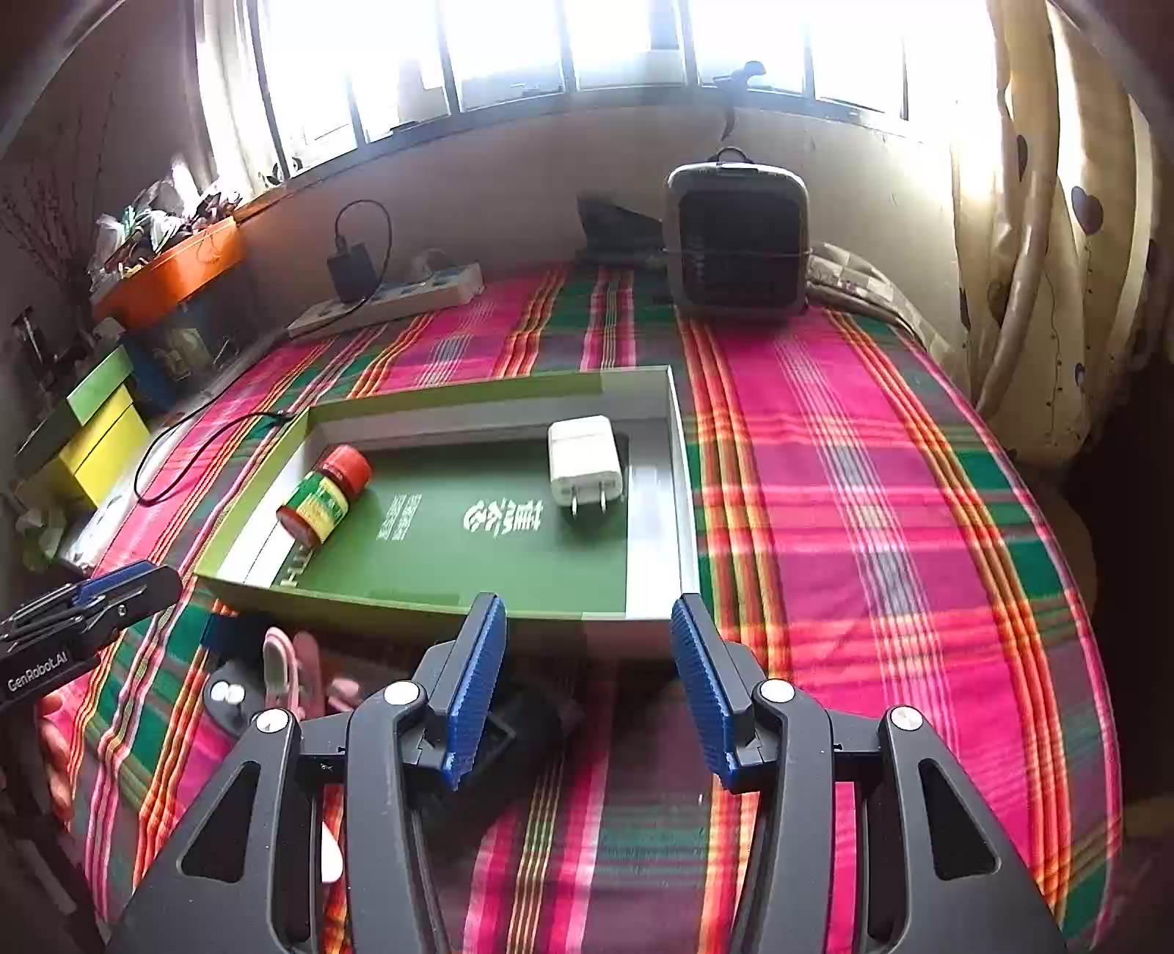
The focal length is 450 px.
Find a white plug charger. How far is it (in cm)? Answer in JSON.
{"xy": [580, 445], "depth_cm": 21.7}
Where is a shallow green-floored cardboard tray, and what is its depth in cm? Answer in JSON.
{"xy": [454, 514], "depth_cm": 22.4}
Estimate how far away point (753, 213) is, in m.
0.273
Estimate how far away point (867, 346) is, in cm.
30.7
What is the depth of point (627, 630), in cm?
14.3
